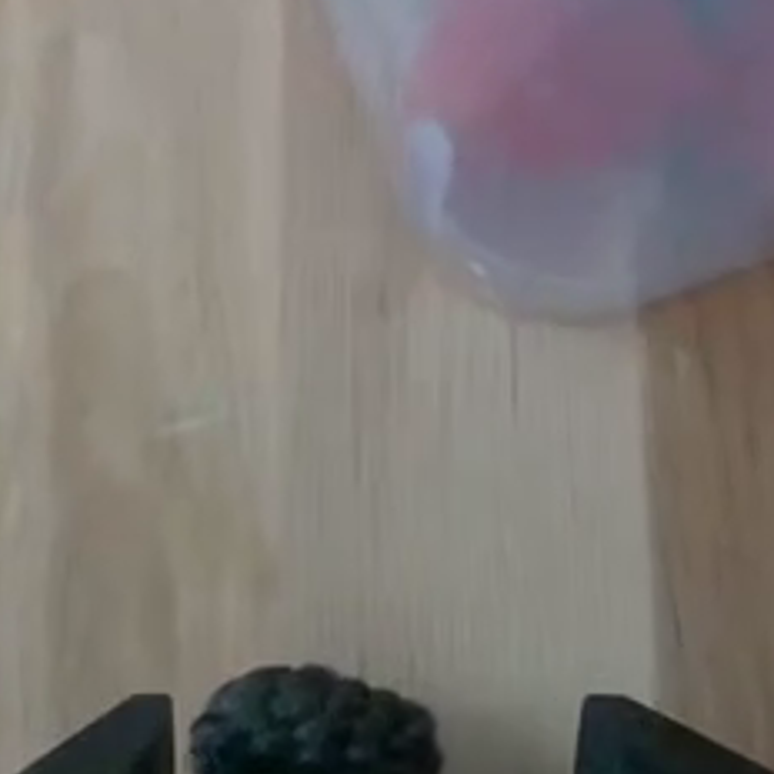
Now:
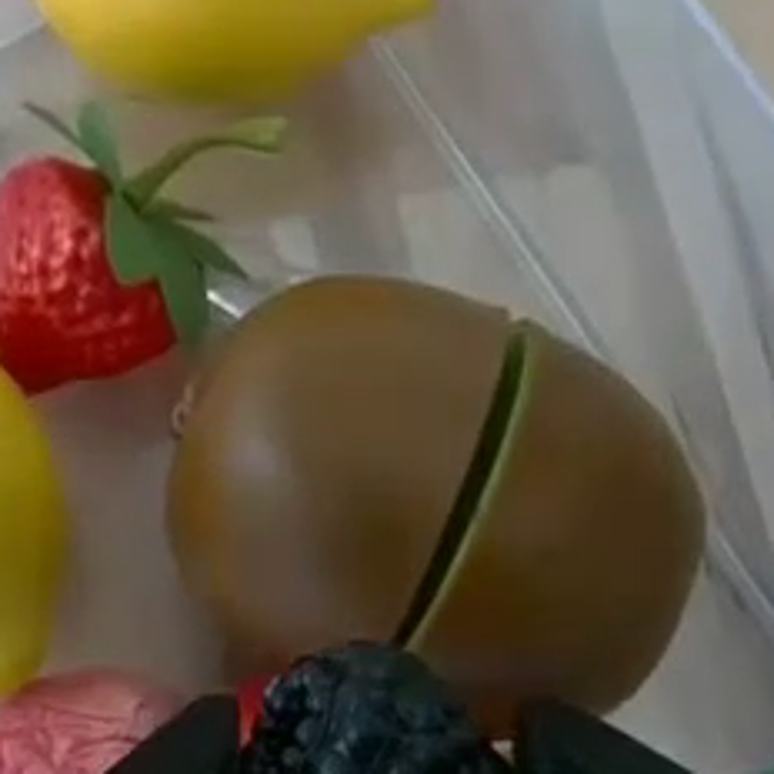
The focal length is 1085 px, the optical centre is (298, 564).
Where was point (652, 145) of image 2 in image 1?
out of view
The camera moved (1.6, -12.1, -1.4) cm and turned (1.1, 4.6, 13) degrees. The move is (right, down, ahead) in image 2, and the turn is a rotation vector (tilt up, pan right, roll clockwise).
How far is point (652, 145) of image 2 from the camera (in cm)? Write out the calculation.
In image 1: out of view, so can't triangulate
Depth by eye: about 17.3 cm
